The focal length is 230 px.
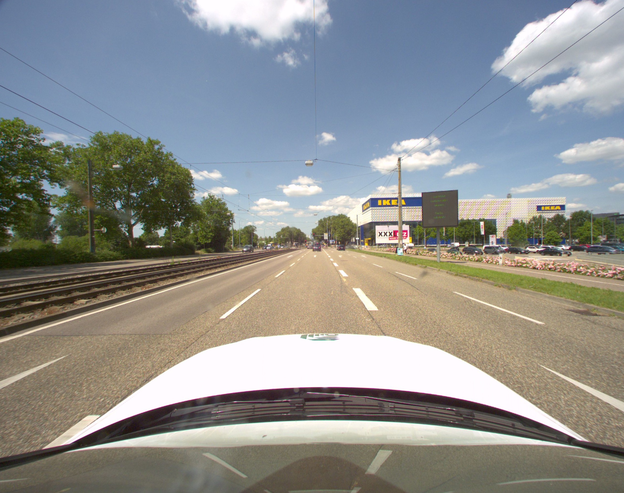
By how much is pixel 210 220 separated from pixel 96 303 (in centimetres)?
5817

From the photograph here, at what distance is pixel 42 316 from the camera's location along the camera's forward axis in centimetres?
507

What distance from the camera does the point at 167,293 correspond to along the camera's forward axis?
772 centimetres

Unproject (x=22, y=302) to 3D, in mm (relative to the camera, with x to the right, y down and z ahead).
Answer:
(-8354, 1624, 6644)

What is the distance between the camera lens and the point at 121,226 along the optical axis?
3146 cm

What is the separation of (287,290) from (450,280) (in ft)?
23.1

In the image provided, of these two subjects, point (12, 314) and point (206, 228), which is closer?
point (12, 314)

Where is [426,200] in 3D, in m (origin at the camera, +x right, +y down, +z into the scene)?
(8.37, -3.33, 17.73)

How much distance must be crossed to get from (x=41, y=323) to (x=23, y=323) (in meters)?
0.26

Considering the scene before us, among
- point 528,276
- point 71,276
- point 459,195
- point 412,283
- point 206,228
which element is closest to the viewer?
point 412,283

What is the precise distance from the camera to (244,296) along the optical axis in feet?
22.9

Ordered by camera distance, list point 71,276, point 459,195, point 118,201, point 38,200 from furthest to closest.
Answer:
point 118,201 > point 38,200 > point 459,195 > point 71,276

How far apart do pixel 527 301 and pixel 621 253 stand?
48820mm

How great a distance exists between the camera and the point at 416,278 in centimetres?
1048

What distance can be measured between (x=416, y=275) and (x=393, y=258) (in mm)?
13434

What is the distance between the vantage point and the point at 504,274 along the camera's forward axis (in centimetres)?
1051

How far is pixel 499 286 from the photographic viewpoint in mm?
8664

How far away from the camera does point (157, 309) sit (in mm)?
5706

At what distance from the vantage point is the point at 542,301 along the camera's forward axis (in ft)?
20.8

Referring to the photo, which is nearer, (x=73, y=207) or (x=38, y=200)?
(x=38, y=200)

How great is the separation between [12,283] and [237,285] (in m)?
9.50

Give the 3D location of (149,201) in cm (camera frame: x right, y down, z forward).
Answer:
(-2342, -608, 3280)

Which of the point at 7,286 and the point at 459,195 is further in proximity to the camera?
the point at 459,195
